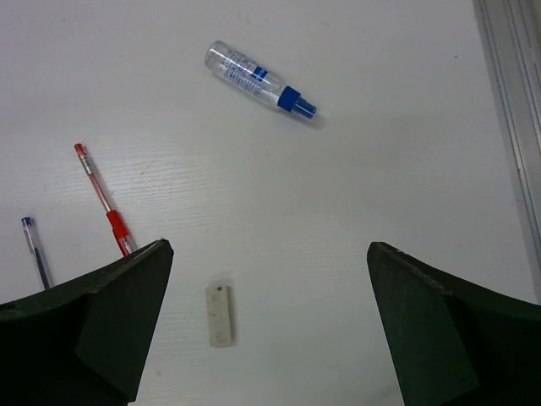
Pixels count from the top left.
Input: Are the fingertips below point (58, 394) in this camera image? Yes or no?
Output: No.
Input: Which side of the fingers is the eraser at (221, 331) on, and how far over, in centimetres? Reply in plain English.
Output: The TCP must translate sideways to align with the eraser at (221, 331), by 4.3 cm left.
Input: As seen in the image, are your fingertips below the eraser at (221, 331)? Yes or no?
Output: No.
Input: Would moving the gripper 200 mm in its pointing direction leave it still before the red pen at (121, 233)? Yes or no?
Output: no
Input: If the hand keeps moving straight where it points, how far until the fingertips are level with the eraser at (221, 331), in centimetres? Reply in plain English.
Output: Along the tool axis, the eraser at (221, 331) sits beyond the tool tip by 2.7 cm.
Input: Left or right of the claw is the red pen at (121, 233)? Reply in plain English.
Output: In this image, the red pen at (121, 233) sits on the gripper's left.
